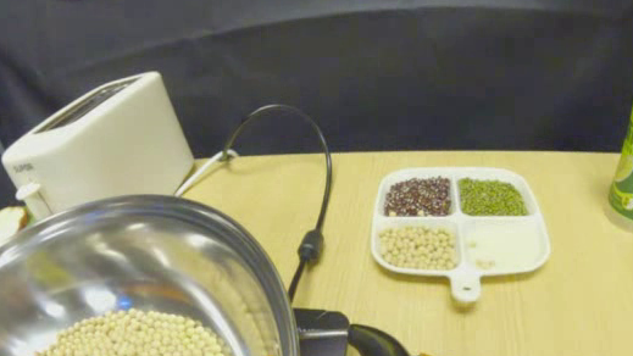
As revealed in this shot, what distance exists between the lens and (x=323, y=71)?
0.561m

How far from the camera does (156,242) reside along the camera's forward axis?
0.232 m

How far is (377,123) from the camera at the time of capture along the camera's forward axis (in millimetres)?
591

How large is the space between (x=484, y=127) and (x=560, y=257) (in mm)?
324

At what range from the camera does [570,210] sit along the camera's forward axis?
0.339 metres

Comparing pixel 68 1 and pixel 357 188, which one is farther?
pixel 68 1

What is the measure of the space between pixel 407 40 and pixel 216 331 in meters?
0.483

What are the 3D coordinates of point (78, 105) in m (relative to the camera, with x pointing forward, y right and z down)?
(0.407, -0.289, -0.106)

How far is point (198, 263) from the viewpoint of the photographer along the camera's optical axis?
0.715 ft

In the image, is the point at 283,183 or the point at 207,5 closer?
the point at 283,183

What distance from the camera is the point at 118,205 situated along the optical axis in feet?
0.779

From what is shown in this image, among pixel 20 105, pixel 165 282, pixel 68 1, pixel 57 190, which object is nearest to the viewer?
pixel 165 282

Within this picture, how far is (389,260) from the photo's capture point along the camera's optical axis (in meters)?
0.309

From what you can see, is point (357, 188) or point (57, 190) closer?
point (57, 190)

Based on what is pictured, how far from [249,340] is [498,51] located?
20.71 inches

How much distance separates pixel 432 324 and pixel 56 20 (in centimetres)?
78.0

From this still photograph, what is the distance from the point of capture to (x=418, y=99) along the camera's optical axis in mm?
559

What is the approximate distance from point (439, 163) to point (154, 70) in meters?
0.473

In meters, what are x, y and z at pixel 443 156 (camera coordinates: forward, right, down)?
(0.456, 0.152, -0.031)

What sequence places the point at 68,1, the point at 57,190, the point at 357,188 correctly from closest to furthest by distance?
the point at 57,190 → the point at 357,188 → the point at 68,1

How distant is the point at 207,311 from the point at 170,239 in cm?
5.5

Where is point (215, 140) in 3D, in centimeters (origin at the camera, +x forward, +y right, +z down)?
(64.8, -17.1, -7.3)

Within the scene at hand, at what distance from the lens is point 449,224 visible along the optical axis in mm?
334
